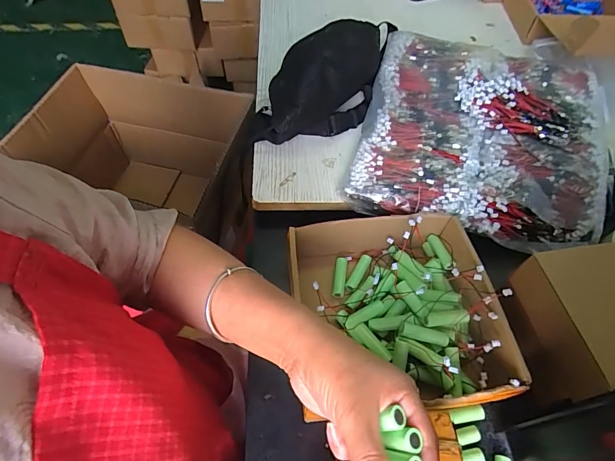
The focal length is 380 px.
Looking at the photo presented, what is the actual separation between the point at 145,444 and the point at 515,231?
447mm

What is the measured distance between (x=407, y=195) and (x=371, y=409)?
0.293m

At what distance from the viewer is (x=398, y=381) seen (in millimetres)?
249

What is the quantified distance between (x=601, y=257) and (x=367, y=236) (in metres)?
0.235

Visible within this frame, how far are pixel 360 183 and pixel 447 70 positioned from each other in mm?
254

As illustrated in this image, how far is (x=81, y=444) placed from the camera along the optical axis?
0.197 m

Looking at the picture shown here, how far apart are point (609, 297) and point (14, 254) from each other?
0.480 meters

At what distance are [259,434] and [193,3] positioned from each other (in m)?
1.678

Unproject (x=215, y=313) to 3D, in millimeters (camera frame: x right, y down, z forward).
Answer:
(-74, 68, 309)

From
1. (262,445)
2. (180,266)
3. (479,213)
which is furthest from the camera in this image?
(479,213)

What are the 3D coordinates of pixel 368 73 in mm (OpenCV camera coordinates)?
(94, -241, 584)

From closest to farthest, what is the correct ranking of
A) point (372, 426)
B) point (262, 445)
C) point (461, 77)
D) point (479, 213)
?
1. point (372, 426)
2. point (262, 445)
3. point (479, 213)
4. point (461, 77)

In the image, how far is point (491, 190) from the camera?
18.39 inches

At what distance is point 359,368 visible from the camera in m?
0.244

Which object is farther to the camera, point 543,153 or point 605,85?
point 605,85

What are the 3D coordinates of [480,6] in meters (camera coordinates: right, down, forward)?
(0.360, -0.464, 0.790)

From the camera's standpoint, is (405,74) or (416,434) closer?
(416,434)

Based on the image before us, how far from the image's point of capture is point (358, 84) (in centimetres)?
57.7

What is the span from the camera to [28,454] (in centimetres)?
17.5

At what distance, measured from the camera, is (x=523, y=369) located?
36.0cm

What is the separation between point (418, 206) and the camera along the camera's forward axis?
465mm

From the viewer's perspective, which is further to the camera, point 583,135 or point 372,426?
point 583,135

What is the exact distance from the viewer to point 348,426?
22.6 cm
